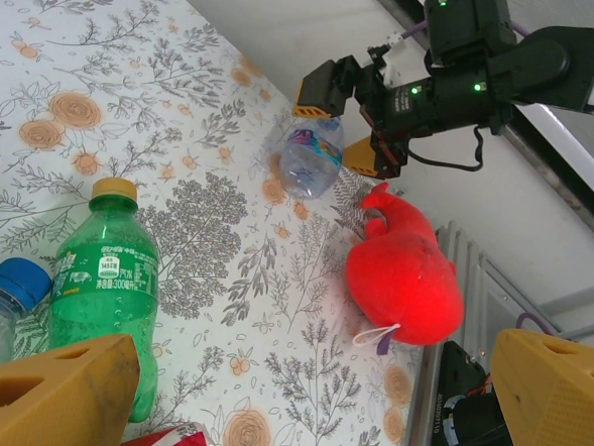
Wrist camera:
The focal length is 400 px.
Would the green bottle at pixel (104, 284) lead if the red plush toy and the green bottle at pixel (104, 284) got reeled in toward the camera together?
Yes.
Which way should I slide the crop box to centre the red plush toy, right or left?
Right.
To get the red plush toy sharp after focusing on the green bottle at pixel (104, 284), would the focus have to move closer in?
No.
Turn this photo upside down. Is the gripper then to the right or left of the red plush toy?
Right.
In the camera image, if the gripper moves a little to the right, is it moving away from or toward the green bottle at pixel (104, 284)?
Away from.
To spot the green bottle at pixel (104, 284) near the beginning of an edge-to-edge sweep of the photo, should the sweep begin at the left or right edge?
Left.
